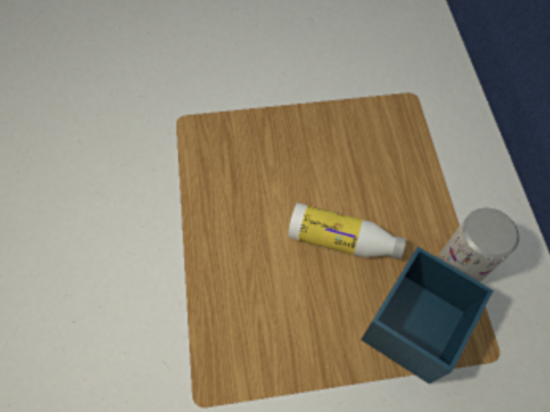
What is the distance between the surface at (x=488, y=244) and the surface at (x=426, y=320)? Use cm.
14
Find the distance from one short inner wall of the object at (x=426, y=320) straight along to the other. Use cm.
10
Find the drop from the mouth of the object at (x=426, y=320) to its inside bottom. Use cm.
9
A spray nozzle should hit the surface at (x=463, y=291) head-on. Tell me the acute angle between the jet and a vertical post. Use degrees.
90
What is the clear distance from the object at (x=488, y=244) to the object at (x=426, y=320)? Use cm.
2
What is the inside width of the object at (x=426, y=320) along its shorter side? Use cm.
9
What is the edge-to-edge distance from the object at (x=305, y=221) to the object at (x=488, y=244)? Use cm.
5
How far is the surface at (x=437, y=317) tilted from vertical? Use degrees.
90
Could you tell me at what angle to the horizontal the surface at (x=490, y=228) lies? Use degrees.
0
